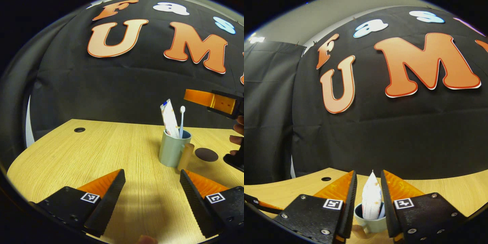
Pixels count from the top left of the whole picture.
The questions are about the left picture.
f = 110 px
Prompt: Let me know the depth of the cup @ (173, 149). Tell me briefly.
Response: 9.1 in, roughly.

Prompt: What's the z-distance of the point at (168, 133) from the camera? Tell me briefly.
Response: I'd estimate 10.6 in.

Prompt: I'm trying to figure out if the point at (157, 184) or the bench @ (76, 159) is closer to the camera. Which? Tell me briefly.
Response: It's the point at (157, 184).

